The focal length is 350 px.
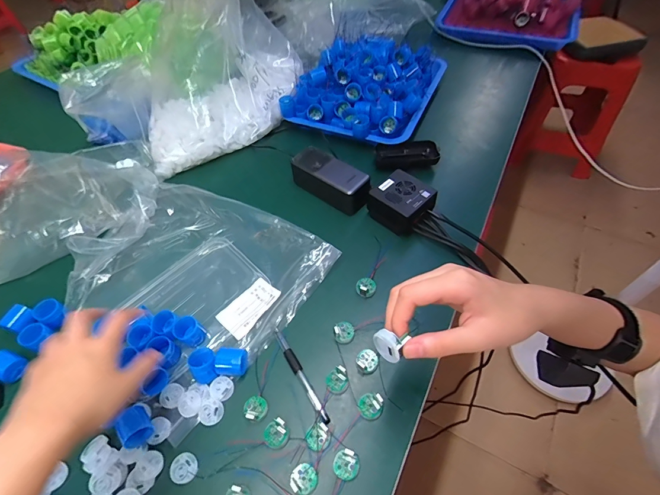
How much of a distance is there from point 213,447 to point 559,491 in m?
1.051

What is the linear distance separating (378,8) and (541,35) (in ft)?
1.358

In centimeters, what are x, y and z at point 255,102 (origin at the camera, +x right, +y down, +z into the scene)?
(-13.9, -27.2, 64.9)

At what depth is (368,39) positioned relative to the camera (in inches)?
28.78

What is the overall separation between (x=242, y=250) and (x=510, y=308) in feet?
1.177

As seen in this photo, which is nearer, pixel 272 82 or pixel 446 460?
pixel 272 82

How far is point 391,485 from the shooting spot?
1.126 feet

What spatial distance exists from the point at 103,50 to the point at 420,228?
2.616 ft

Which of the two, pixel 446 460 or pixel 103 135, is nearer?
pixel 103 135

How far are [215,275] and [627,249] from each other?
5.793 feet

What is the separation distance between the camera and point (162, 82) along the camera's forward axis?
674mm

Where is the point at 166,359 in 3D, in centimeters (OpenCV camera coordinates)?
(-19.2, 13.1, 40.7)

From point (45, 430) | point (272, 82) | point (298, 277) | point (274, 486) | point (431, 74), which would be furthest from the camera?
point (431, 74)

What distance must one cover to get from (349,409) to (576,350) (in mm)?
238

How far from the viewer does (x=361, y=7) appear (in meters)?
0.759

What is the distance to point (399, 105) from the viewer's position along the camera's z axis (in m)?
0.625

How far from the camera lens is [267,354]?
0.418m

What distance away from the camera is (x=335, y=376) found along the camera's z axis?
1.290 ft

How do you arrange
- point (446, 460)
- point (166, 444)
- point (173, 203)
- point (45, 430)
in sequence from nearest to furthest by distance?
point (45, 430) → point (166, 444) → point (173, 203) → point (446, 460)

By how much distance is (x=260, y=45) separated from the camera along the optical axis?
713 millimetres

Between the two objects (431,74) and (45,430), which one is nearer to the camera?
(45,430)

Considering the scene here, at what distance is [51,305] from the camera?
446mm

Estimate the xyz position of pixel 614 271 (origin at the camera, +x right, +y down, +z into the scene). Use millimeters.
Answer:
(1178, 100, 1435)
